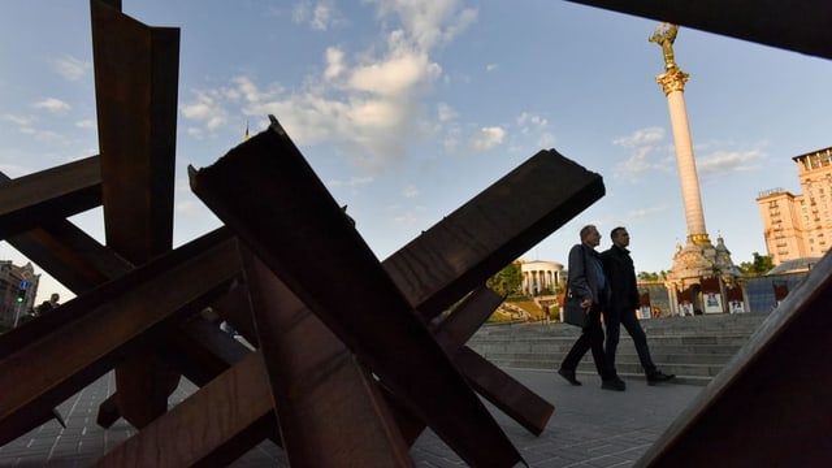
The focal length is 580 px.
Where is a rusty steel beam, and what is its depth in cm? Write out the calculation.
Pixel: (493, 230)
Endpoints: (402, 290), (586, 170)
Span in the image = sqrt((586 - 402)^2 + (290 - 170)^2) = 220 px
True span ≈ 80.8 cm
Distance = focal length * true span / span in the image = 580 * 80.8 / 220 = 213.0 cm
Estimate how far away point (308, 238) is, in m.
1.614
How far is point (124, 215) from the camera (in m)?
2.766
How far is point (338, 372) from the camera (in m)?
1.992
